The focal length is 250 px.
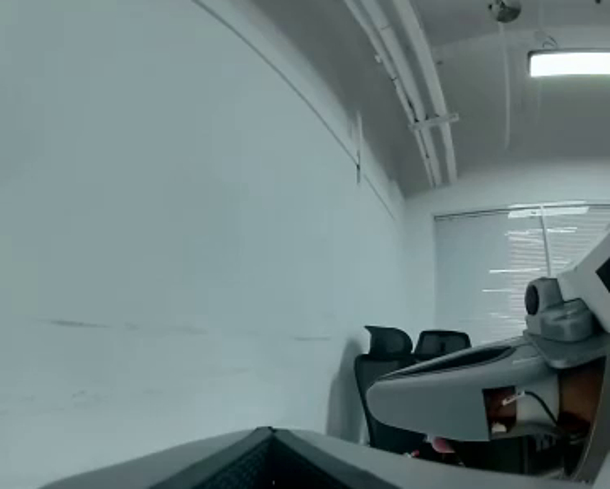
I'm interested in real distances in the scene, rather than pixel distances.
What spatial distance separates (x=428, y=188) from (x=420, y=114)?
103.7 cm

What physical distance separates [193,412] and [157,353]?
0.579ft

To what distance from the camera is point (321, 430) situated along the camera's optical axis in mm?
854

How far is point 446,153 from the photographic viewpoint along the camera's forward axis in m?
2.223

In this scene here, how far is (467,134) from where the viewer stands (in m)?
2.623

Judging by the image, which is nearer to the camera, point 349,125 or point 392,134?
point 349,125

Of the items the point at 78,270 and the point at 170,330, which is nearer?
the point at 78,270

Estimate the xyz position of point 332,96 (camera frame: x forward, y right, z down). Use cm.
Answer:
(156.2, 19.0, -95.2)

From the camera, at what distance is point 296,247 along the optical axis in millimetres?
922

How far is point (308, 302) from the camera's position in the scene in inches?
36.43

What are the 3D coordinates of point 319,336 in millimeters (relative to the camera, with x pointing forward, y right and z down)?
(952, 66, 368)

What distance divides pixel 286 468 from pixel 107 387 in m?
0.473

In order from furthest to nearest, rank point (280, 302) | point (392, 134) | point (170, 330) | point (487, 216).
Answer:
1. point (392, 134)
2. point (487, 216)
3. point (280, 302)
4. point (170, 330)

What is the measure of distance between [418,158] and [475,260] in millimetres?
1342

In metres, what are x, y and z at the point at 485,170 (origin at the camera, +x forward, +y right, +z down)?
(2.412, 1.887, -0.854)

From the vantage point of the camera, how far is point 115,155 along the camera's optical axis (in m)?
0.443

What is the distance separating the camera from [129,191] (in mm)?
455

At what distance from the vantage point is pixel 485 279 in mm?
2115

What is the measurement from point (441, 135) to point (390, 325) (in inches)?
65.33

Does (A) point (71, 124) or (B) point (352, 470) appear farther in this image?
(A) point (71, 124)

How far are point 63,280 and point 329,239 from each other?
993 mm

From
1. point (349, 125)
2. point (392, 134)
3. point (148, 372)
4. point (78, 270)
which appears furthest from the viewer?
point (392, 134)

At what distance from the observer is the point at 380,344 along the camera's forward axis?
113.9 cm
